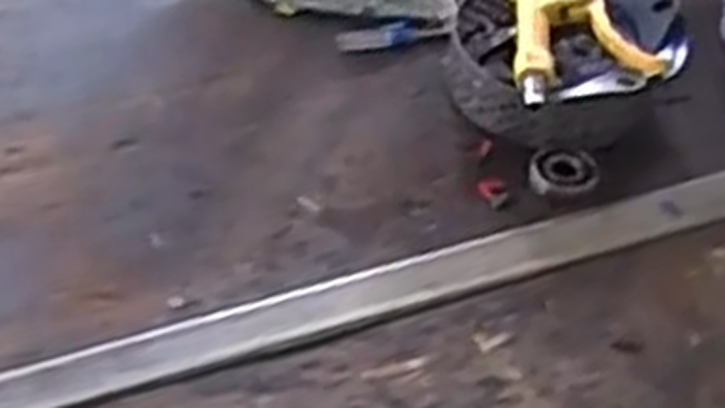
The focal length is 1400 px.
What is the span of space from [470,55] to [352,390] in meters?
0.28

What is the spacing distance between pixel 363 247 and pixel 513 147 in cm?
12.4

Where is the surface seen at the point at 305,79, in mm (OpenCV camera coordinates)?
(-38, -82, 921)

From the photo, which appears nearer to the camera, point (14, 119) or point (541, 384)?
point (541, 384)

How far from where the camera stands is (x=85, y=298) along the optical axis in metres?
0.78

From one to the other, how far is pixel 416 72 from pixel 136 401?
12.49 inches

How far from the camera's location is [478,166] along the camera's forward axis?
0.86 m

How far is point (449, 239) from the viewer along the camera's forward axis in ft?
2.73

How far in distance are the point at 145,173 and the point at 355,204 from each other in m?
0.13

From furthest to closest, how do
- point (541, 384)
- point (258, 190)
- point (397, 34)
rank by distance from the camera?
point (397, 34), point (258, 190), point (541, 384)

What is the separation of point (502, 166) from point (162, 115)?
215mm

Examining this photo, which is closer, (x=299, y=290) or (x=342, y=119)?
(x=299, y=290)

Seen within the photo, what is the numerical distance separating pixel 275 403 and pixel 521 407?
129 millimetres

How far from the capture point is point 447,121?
2.929 feet

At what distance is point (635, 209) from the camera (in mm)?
849

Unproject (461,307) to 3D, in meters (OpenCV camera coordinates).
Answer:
(0.054, 0.057, 0.791)

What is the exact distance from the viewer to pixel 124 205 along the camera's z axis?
2.725ft

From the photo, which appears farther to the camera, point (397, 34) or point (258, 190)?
point (397, 34)

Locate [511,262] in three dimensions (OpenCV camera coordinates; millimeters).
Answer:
(85, 33, 820)

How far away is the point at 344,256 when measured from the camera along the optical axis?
0.81 m

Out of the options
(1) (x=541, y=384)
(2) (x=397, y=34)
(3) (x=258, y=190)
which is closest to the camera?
(1) (x=541, y=384)

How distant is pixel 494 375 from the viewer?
0.76m

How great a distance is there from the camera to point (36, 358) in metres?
0.74
